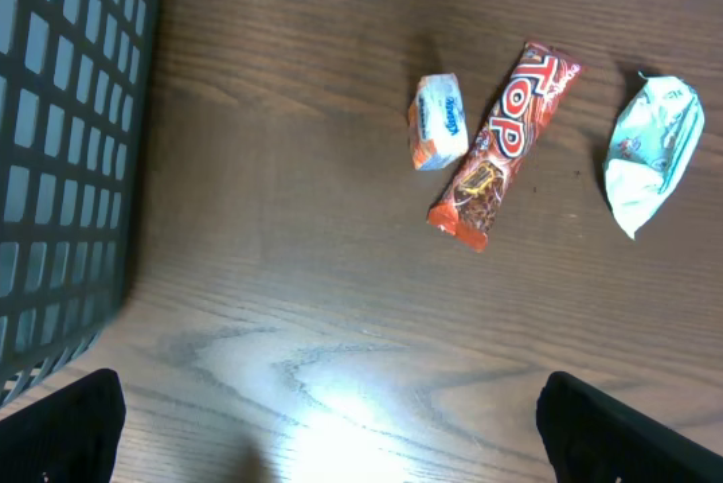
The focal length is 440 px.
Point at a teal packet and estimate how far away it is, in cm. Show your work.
Pixel: (660, 121)
Edges: (611, 139), (684, 171)
Apparent span = sqrt((684 - 611)^2 + (171 - 139)^2) = 80 px
True span ≈ 5.6 cm
Depth = focal length * true span / apparent span = 440 * 5.6 / 80 = 30.8 cm
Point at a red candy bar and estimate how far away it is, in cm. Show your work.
Pixel: (462, 213)
Edges: (454, 234), (560, 51)
Apparent span = sqrt((560 - 454)^2 + (234 - 51)^2) = 211 px
True span ≈ 16.7 cm
Depth = focal length * true span / apparent span = 440 * 16.7 / 211 = 34.8 cm
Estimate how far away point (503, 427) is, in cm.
35.7
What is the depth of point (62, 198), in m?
0.243
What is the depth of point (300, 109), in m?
0.367
